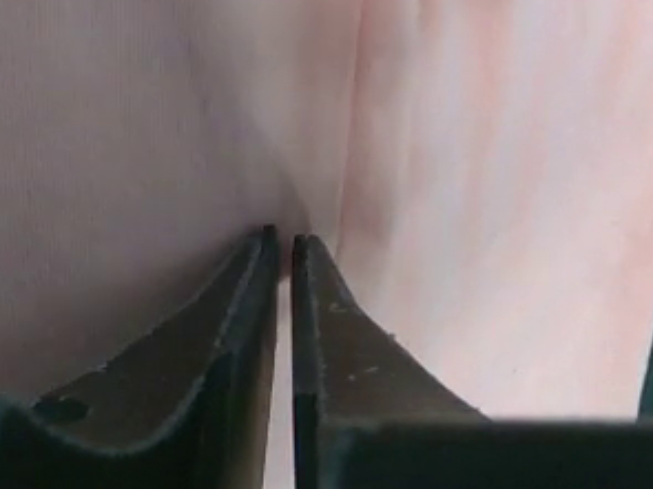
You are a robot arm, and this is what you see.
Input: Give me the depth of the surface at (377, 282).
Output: about 17.0 cm
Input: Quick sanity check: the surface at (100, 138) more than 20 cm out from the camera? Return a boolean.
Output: false
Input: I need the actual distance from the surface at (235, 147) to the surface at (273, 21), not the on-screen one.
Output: about 2.0 cm
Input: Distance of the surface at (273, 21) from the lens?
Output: about 12.5 cm
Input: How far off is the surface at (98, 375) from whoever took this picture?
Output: about 8.8 cm
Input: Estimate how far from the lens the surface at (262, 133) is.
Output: about 13.5 cm
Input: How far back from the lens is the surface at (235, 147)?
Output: about 13.2 cm
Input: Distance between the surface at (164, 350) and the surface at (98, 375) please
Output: about 0.9 cm
